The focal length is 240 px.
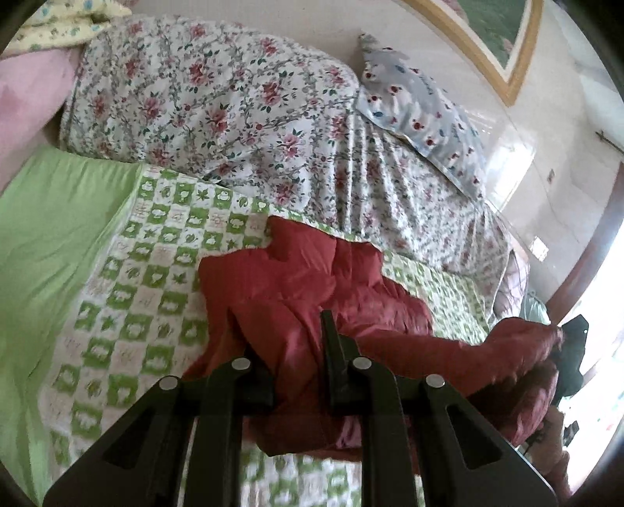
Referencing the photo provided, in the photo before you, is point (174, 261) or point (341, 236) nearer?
point (174, 261)

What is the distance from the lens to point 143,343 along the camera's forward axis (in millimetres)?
246

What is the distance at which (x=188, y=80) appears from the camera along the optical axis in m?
0.31

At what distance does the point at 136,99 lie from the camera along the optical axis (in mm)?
303

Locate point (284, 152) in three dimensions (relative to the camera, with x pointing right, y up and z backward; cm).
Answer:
(-3.1, 19.6, -43.2)

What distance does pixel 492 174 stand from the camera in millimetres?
757

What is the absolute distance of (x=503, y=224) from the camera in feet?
2.57

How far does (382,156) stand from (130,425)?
0.57m

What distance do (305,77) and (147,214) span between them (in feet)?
1.30

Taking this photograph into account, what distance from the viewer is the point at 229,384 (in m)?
0.07

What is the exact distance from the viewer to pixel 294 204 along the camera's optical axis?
522 mm

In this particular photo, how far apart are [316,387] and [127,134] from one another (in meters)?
0.53

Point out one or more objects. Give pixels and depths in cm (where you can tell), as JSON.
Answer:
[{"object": "red padded jacket", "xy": [296, 289], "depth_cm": 32.9}, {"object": "floral quilt", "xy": [218, 109], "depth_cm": 35.9}, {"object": "plain green sheet", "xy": [43, 249]}, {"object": "green checked bedspread", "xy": [129, 296], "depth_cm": 28.0}]

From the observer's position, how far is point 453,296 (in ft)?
2.32

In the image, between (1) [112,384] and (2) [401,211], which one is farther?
(2) [401,211]

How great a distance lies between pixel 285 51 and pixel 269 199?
31.8cm

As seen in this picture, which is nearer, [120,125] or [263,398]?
[263,398]

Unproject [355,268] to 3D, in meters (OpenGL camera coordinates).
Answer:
(0.111, -0.026, -0.475)
